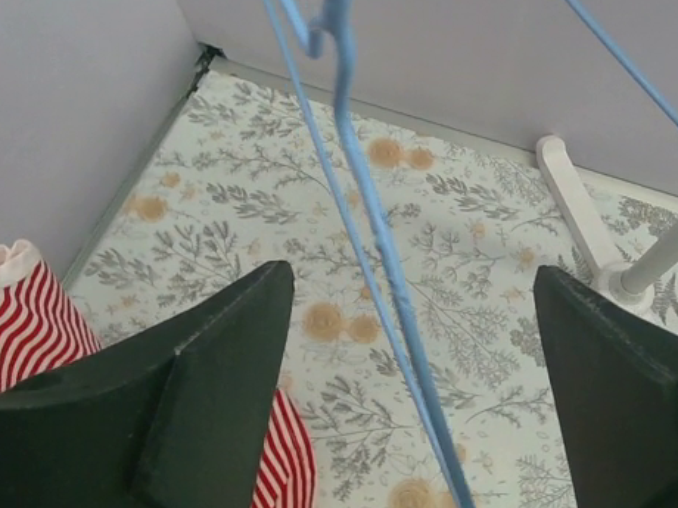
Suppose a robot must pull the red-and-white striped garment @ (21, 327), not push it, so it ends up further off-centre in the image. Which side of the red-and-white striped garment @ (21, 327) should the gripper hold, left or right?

left

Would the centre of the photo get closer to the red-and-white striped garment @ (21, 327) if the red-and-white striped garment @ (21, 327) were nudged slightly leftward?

no

